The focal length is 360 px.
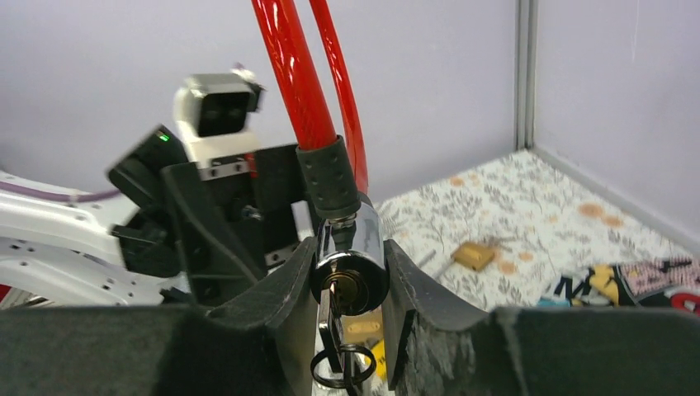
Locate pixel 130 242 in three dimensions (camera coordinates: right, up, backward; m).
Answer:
(-0.208, -0.038, -0.330)

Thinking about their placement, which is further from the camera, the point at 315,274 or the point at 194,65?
the point at 194,65

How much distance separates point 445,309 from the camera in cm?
7.6

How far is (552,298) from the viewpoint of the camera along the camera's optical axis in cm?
49.8

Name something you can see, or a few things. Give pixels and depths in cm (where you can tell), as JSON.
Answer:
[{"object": "key", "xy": [335, 330], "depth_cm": 10.5}, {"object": "red cable", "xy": [289, 66]}]

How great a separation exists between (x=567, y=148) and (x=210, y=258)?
75.4 cm

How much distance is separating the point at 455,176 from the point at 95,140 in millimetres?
715

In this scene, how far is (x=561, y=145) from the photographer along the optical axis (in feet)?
2.470

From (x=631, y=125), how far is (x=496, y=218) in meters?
0.258

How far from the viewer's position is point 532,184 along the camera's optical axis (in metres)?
0.721

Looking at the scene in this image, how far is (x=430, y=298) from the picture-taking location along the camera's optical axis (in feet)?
0.277

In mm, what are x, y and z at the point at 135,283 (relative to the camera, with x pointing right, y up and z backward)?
(-284, -106, -462)

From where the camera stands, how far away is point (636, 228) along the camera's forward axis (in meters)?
0.570

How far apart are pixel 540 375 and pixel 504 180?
0.785 m

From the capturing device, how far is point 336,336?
10.5cm

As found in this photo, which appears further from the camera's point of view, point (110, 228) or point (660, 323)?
point (110, 228)

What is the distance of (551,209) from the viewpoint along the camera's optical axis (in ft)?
2.138
